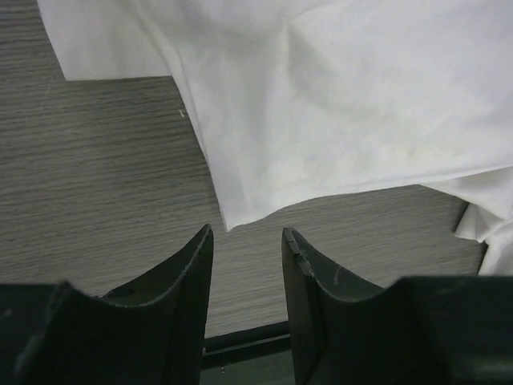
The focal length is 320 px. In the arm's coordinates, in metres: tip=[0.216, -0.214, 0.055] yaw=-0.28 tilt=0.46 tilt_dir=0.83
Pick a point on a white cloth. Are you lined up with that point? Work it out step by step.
White cloth: at (316, 98)
Where the gripper would land: (237, 199)
Offset right in the image ≈ 0.039 m
Offset up in the image ≈ 0.056 m
Image right, in the arm's axes = (cos(yaw), sin(yaw)) = (cos(-0.28), sin(-0.28)) = (0.961, -0.276)
Image up, in the arm's axes = (-sin(yaw), cos(yaw)) = (0.276, 0.961)
Move = offset right · image right + offset up · image up = 0.039 · (0.961, -0.276) + 0.056 · (0.276, 0.961) = (0.053, 0.043) m
Target = tip + move = (0.216, -0.214) + (0.053, 0.043) = (0.269, -0.171) m
Length of the move = √(0.053² + 0.043²) = 0.068 m
Lined up (within 0.02 m)? 0.068 ≥ 0.02, so no
